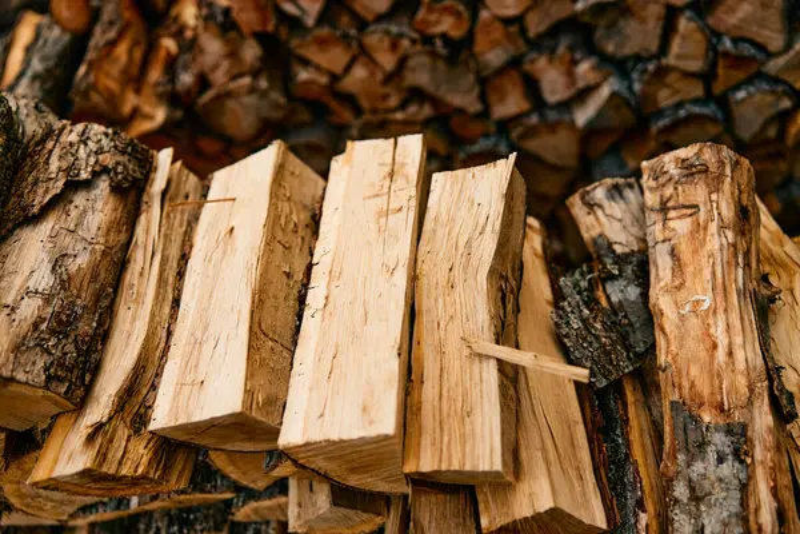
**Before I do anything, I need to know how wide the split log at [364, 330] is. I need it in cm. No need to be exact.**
9cm

